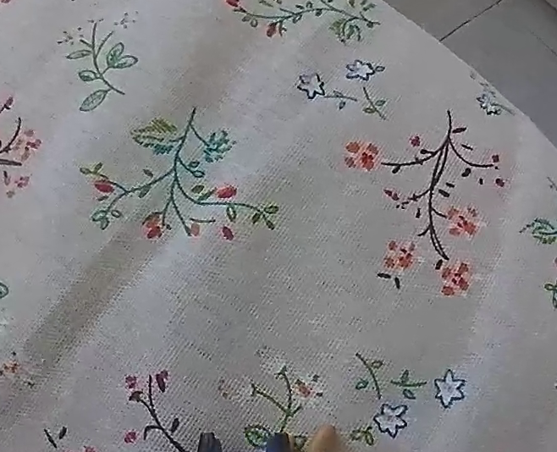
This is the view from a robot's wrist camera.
The camera is separated from pixel (424, 46) by 178 mm.
Of pixel (438, 315) and pixel (549, 95), the one with the larger depth is pixel (549, 95).
The z-distance from the camera to pixel (164, 52) is 167 mm.
